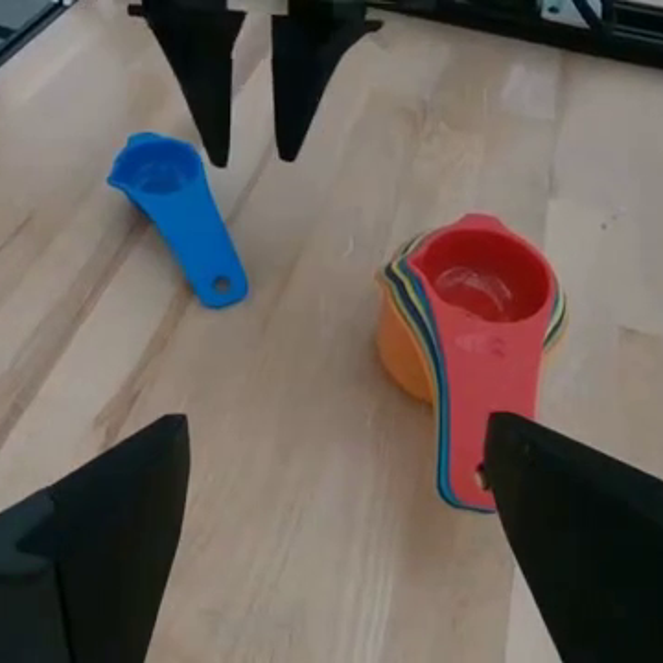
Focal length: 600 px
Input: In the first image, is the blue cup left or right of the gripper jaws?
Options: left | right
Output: left
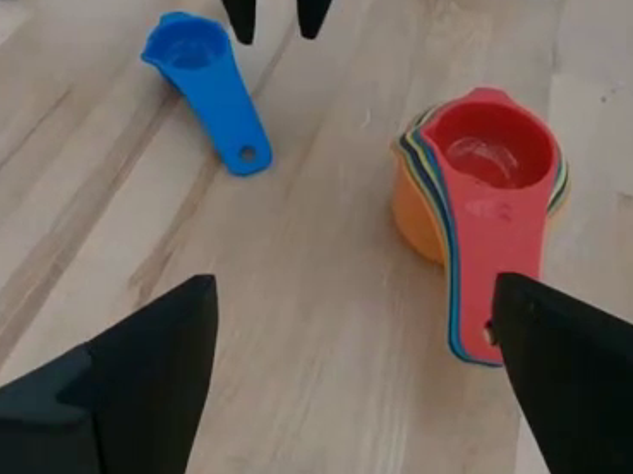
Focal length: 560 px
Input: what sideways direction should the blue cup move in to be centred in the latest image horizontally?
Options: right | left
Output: right
